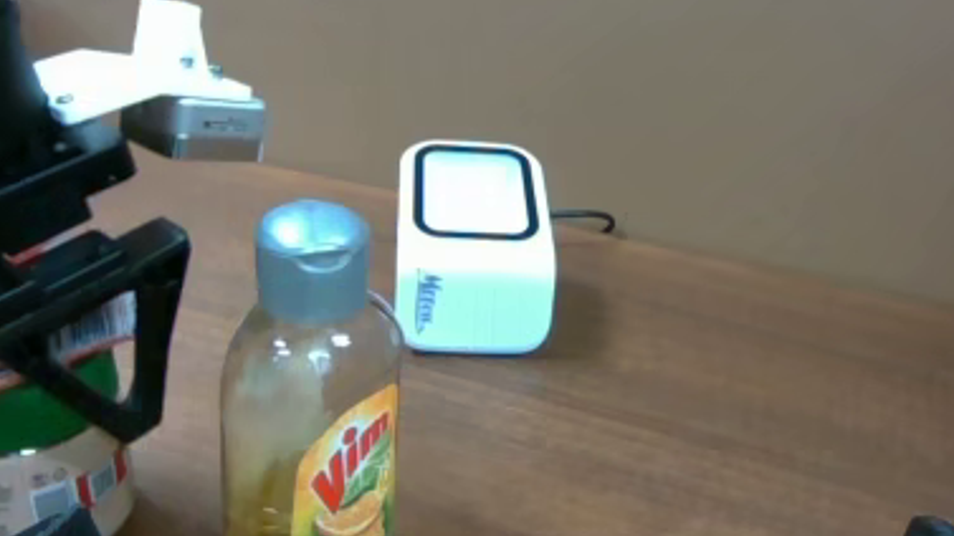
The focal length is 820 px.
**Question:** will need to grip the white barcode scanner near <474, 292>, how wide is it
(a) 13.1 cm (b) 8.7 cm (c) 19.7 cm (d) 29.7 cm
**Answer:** b

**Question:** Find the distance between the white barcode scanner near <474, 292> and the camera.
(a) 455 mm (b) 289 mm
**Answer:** a

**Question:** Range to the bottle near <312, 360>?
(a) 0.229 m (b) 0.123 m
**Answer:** a

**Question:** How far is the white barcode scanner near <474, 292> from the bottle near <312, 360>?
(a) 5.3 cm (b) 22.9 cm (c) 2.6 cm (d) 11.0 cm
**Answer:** b

